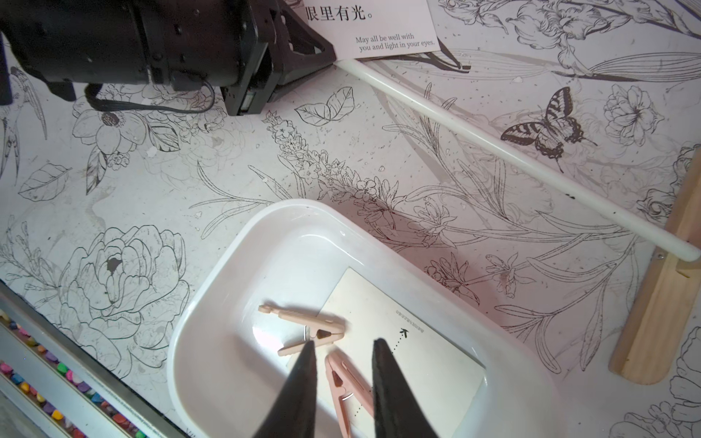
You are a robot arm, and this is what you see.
### How far does the camera sit from point (85, 64)?
~135 mm

### Find the depth of point (433, 383).
~211 mm

### Estimate depth: point (149, 125).
~273 mm

### Any idea how far point (433, 383) is from point (629, 163)?
~278 mm

### How much distance separates the camera from point (377, 286)?
~229 mm

### Need depth of point (435, 278) from the camera.
~233 mm

